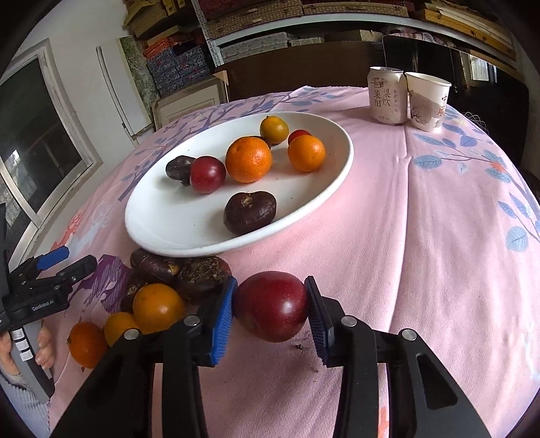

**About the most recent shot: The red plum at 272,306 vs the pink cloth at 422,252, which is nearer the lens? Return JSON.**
{"result": "red plum"}

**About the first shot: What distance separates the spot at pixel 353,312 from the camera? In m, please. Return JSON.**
{"result_m": 0.110}

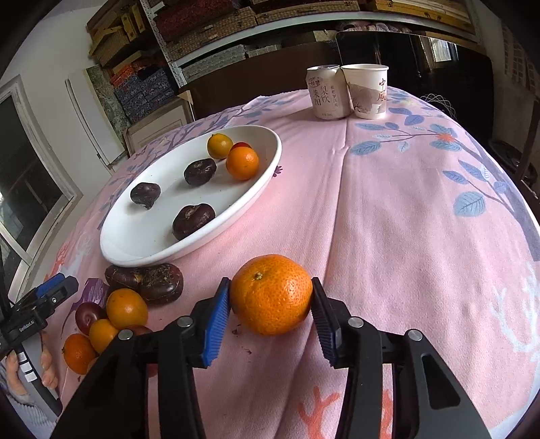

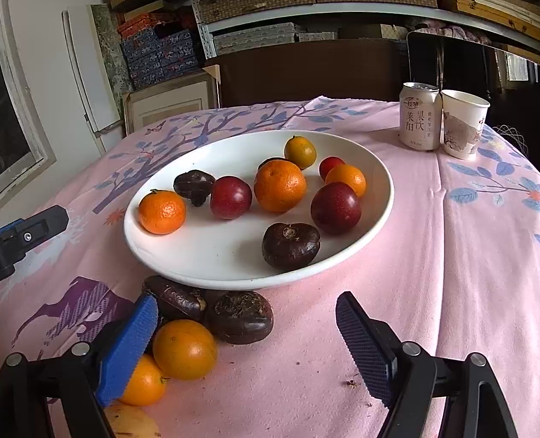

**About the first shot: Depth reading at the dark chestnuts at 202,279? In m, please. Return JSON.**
{"result_m": 0.128}

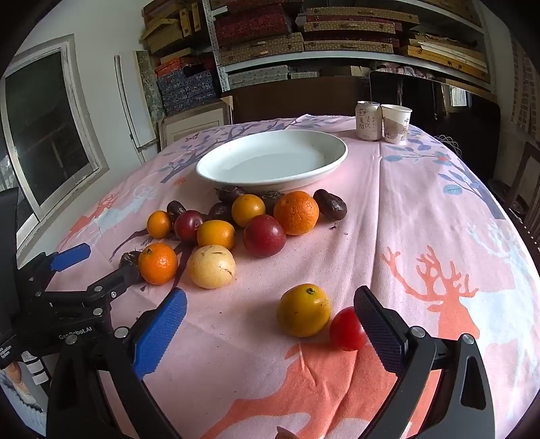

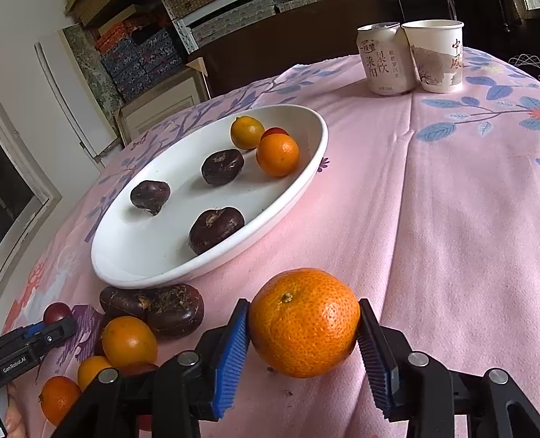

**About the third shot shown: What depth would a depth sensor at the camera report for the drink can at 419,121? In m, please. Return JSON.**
{"result_m": 0.295}

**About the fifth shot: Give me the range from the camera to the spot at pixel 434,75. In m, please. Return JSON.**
{"result_m": 0.244}

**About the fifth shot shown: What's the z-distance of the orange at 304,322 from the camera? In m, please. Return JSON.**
{"result_m": 0.091}

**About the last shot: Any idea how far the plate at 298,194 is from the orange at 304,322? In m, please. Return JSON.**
{"result_m": 0.099}

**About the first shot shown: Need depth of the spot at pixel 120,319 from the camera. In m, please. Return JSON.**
{"result_m": 0.109}

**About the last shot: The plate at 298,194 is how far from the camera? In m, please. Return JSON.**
{"result_m": 0.175}

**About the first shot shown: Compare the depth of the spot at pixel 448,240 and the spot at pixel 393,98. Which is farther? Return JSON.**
{"result": "spot at pixel 393,98"}

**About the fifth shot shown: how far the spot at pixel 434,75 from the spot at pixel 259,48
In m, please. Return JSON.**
{"result_m": 0.979}

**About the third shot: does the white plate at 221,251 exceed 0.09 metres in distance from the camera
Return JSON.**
{"result": true}

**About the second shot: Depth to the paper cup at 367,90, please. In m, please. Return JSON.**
{"result_m": 0.222}

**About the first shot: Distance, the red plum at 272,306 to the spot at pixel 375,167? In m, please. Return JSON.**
{"result_m": 0.177}

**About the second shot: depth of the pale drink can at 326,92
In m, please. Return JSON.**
{"result_m": 0.256}

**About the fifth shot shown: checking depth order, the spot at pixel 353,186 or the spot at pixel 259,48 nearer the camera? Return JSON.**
{"result": "spot at pixel 353,186"}

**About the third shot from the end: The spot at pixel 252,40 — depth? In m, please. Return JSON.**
{"result_m": 1.023}

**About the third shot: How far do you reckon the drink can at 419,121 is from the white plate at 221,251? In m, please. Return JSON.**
{"result_m": 0.301}

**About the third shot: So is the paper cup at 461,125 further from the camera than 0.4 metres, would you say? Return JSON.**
{"result": false}

